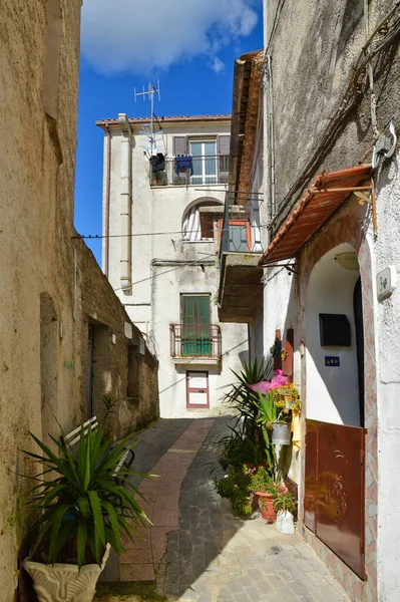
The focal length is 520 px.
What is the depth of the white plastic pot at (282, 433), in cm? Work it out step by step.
Opposite edges: (281, 422), (281, 445)
Real size ≈ 26.1 cm
Size in the image = 445 − 422 = 23 px
Depth = focal length × real size / size in the image = 520 × 26.1 / 23 = 590.1 cm
